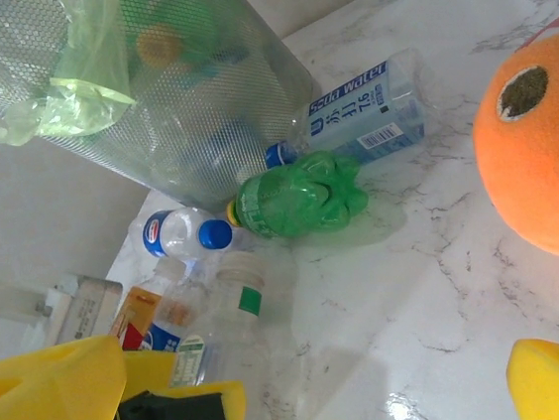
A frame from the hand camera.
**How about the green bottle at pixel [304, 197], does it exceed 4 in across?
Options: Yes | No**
No

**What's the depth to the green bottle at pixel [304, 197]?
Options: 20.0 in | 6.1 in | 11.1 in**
11.1 in

